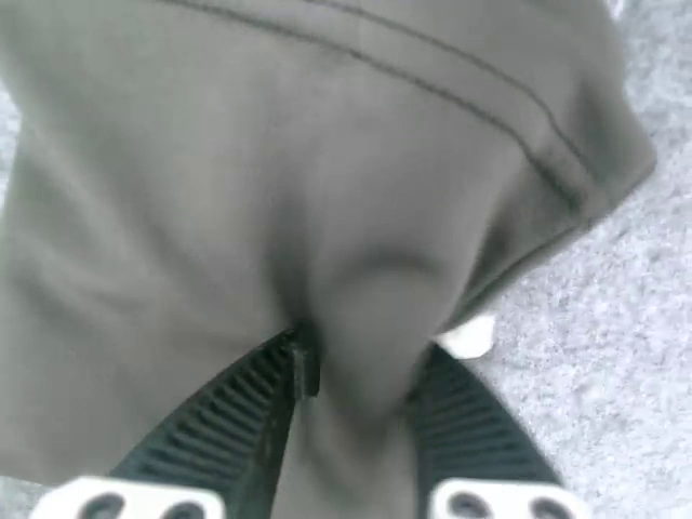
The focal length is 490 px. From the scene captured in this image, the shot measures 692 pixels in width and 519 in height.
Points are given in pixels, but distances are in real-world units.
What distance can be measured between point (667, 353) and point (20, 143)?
0.20 m

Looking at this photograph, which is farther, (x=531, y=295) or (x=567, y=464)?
(x=567, y=464)

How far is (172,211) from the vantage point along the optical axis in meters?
0.12

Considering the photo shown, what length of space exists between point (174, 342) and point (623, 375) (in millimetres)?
150

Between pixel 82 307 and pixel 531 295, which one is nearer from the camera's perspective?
pixel 82 307

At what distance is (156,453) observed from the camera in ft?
0.27

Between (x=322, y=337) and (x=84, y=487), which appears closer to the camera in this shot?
(x=84, y=487)

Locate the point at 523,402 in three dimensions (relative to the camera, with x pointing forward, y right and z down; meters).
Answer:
(0.171, 0.058, 0.050)

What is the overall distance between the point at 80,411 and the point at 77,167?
0.226 ft

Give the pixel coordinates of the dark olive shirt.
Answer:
(323, 162)

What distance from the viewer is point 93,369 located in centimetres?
13.5

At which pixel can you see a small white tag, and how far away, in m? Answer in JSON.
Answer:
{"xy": [468, 336], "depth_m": 0.155}

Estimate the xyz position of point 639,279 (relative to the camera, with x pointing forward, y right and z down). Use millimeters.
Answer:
(160, 93, 6)

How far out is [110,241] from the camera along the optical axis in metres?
0.12

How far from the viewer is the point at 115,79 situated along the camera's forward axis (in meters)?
0.11

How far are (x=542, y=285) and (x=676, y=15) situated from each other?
8.5cm

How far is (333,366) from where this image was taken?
131 millimetres

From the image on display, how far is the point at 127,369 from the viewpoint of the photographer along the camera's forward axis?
136 millimetres

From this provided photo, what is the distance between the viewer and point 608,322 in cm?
16.4
